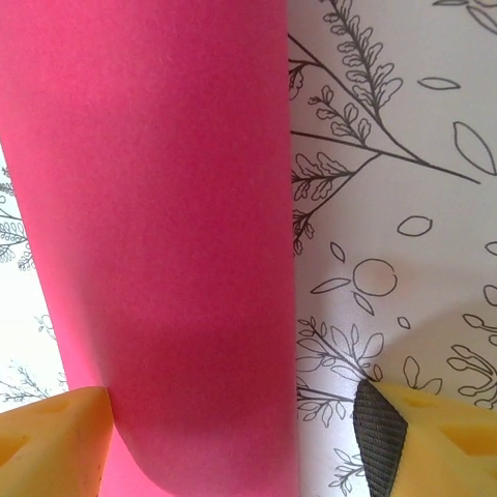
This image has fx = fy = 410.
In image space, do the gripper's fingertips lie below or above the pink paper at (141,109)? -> below
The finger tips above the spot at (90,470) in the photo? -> yes
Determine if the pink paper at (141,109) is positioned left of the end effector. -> yes
